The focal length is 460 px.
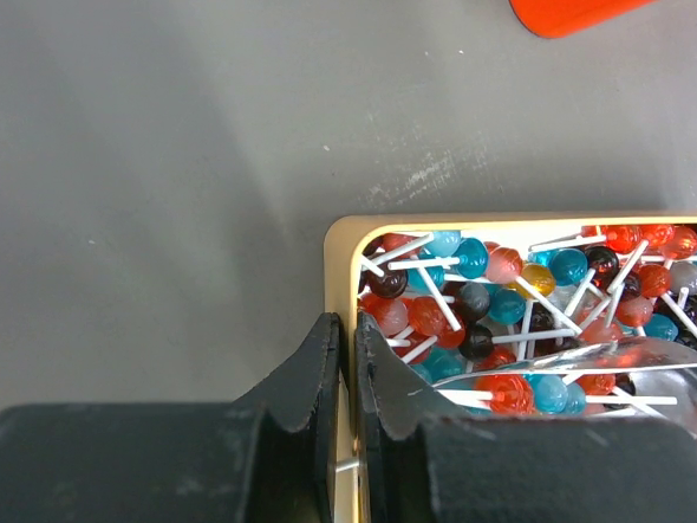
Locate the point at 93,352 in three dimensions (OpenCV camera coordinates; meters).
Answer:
(-0.085, 0.030, 0.151)

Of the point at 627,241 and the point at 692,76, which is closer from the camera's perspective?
the point at 627,241

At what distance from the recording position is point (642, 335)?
0.171 m

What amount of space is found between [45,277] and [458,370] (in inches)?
5.49

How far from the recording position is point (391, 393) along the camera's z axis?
0.084m

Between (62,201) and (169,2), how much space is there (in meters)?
0.070

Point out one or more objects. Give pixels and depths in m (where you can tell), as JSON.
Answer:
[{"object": "worktop", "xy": [139, 159], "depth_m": 0.147}, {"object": "open gold tin", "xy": [342, 234]}]

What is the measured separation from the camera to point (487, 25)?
0.178 m

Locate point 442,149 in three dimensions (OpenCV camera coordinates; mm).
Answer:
(36, -43, 180)

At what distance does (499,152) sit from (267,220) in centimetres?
9.8

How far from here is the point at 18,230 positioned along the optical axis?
0.139 metres

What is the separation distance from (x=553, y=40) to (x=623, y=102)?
0.046 m

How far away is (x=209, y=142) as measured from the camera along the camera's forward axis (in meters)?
0.153

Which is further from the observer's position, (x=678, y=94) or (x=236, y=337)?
(x=678, y=94)

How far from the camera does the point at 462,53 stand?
0.177m

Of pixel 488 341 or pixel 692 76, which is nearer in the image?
pixel 488 341

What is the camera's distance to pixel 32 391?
14.7 cm

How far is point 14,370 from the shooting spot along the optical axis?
144 mm
